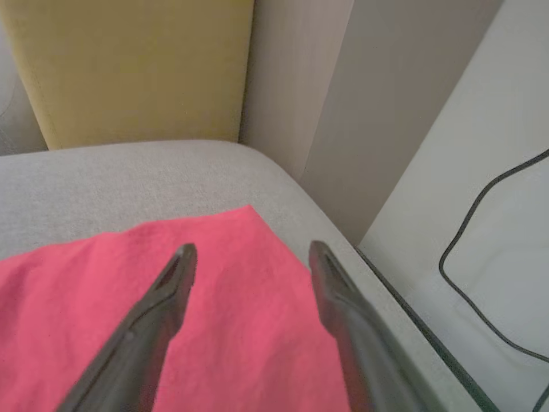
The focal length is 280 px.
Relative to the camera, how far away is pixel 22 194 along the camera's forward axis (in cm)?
21.5

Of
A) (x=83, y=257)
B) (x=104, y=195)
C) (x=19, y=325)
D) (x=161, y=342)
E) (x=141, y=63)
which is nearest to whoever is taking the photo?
(x=161, y=342)

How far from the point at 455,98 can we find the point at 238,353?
47.8 centimetres

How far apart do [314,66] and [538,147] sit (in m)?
0.311

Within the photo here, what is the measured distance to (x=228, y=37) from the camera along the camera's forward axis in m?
0.379

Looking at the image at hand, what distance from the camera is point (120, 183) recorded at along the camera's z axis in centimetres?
25.3

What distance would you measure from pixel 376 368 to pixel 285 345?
0.367 ft

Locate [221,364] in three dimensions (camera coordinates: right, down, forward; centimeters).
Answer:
(-3.0, 8.9, 15.0)

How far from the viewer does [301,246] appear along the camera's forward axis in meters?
0.241

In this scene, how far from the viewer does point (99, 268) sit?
0.171 m

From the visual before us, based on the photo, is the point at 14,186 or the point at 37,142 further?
the point at 37,142

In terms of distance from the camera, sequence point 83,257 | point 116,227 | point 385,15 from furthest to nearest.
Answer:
point 385,15 → point 116,227 → point 83,257

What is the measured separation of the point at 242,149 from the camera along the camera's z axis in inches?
14.46

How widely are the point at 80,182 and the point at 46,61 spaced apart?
17.8cm

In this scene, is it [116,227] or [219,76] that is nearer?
[116,227]

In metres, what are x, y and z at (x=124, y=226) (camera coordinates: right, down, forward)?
(-0.118, 0.016, 0.212)

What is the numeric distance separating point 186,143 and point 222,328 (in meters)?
0.251

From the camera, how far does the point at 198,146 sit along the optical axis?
34.5 cm

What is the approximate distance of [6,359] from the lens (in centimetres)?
12.0

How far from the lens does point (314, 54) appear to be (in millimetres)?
343

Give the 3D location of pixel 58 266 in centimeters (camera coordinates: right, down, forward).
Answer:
(-13.8, 3.8, 16.4)

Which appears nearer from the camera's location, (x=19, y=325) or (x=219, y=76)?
(x=19, y=325)

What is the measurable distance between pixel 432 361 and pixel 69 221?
0.284m
